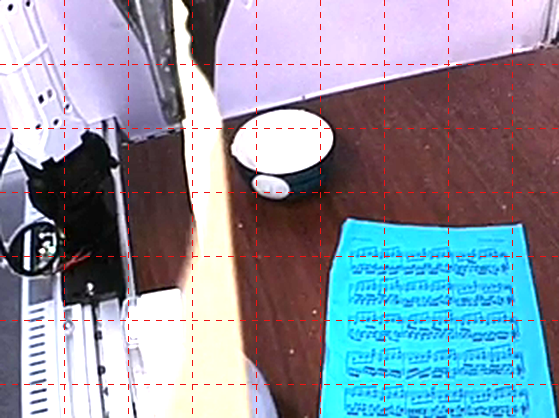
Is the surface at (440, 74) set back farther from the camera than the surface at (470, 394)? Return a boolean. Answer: True
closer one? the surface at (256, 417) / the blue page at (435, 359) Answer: The surface at (256, 417)
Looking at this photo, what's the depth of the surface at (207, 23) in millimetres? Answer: Roughly 139 mm
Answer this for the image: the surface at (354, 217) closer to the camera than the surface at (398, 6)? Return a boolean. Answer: True
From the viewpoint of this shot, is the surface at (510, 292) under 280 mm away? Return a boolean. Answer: False
